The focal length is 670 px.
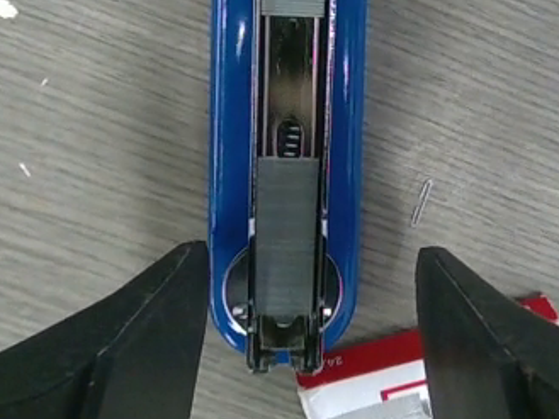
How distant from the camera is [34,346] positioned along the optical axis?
0.301 ft

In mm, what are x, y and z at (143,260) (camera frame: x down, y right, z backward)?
(12, -33, -169)

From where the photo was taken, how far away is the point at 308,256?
0.137m

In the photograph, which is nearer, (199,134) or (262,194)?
(262,194)

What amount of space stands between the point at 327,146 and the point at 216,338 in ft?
0.220

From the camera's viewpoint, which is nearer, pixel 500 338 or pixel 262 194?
pixel 500 338

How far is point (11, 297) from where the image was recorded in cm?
17.1

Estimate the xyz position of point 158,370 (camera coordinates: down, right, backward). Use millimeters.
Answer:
(25, -18, -104)

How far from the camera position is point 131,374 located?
9.1cm

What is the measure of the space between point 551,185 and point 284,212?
74 millimetres

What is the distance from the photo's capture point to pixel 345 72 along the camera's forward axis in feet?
0.469

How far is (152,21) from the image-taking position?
0.152m

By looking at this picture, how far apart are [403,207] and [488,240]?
0.024 m

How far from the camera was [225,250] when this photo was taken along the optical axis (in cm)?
15.6

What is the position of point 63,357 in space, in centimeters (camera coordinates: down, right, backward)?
(1.9, -2.7, -8.7)

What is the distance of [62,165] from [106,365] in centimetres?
8.9

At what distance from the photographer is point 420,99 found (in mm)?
158

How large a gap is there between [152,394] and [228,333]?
0.201 feet

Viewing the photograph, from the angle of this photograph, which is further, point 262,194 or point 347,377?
point 347,377

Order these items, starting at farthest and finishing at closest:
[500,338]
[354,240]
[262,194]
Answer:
[354,240], [262,194], [500,338]

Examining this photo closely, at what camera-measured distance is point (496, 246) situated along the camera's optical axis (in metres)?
0.169

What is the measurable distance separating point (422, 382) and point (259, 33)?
0.316ft

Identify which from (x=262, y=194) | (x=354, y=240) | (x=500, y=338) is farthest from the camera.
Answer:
(x=354, y=240)
